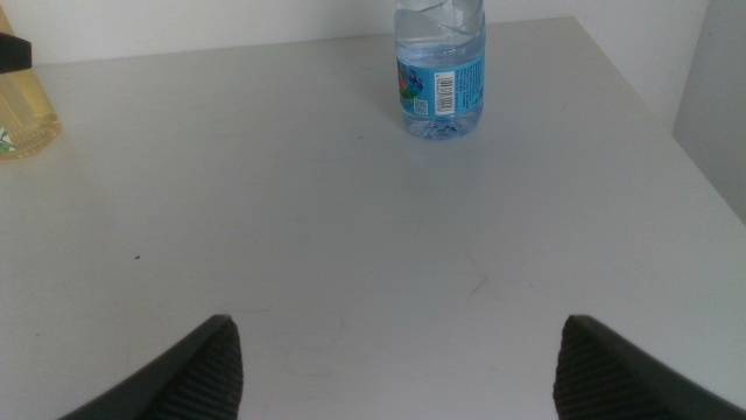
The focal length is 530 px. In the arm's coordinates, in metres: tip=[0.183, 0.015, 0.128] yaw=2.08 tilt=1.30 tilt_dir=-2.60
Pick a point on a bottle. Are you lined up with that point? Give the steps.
Bottle: at (438, 25)
Where the gripper would land if lowered straight down: below the image
Offset right in the image ≈ 0.035 m
Offset up in the image ≈ 0.288 m
Image right, in the arm's axes = (cos(yaw), sin(yaw)) = (cos(2.08), sin(2.08)) = (-0.487, 0.873)
Image up, in the arm's axes = (-sin(yaw), cos(yaw)) = (-0.873, -0.487)
Move = offset right × image right + offset up × image up = 0.035 × (-0.487, 0.873) + 0.288 × (-0.873, -0.487) = (-0.268, -0.110) m
Target = tip + move = (0.183, 0.015) + (-0.268, -0.110) = (-0.085, -0.095) m
Distance to move = √((-0.268)² + (-0.110)²) = 0.290 m
Lined up (within 0.02 m)? 0.290 ≥ 0.02, so no
